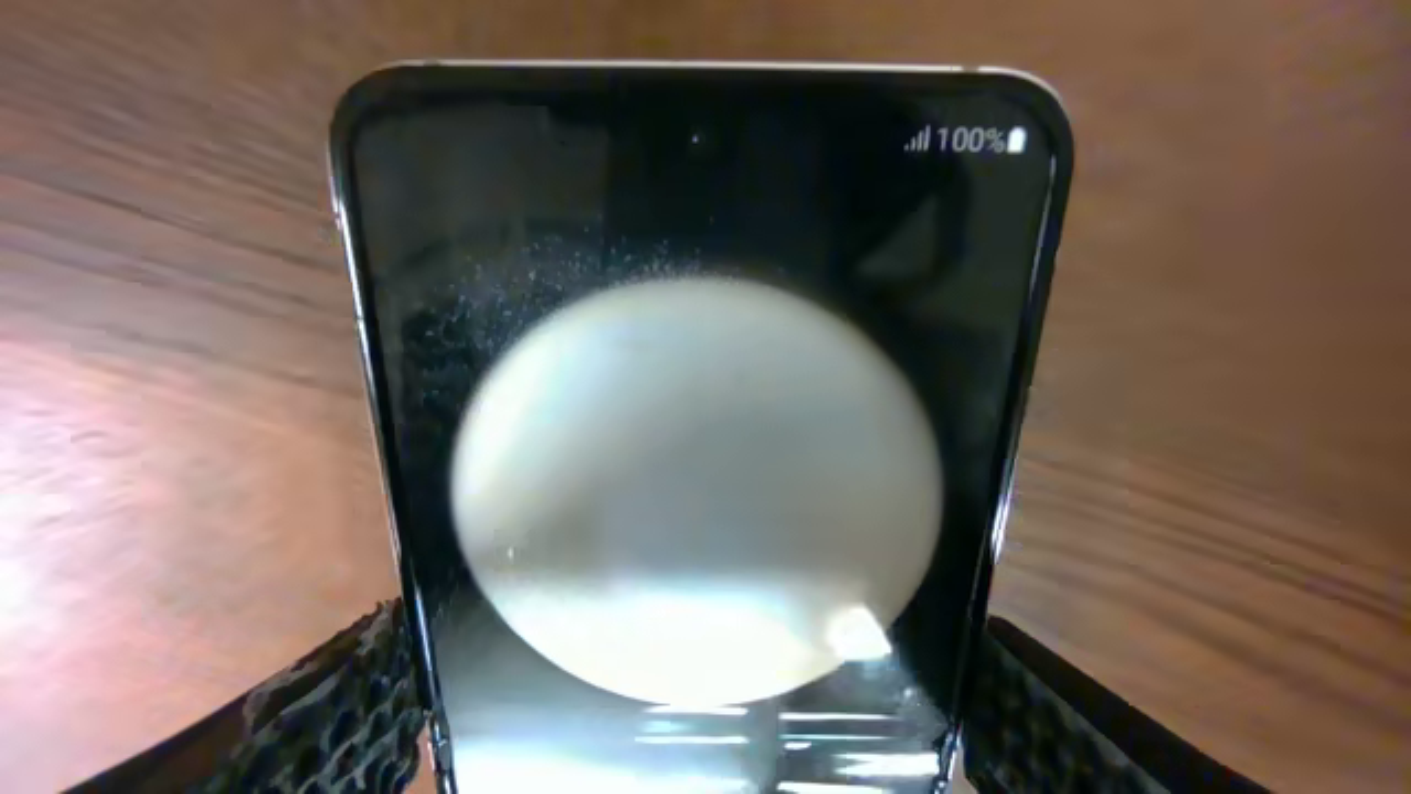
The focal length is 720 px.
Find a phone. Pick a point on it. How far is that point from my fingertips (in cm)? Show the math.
Where the fingertips would meet: at (699, 651), depth: about 9.5 cm
Phone: at (841, 188), depth: about 6.9 cm
Ahead = object depth - fingertip depth = 6.9 - 9.5 = -2.6 cm
Right of the fingertips: about 1.4 cm
Down from the fingertips: about -5.4 cm
Distance = sqrt(ahead^2 + right^2 + down^2) = sqrt((-2.6)^2 + 1.4^2 + (-5.4)^2) = 6.2 cm
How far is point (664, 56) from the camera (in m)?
0.12
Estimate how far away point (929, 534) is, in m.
0.08
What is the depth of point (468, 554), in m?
0.08
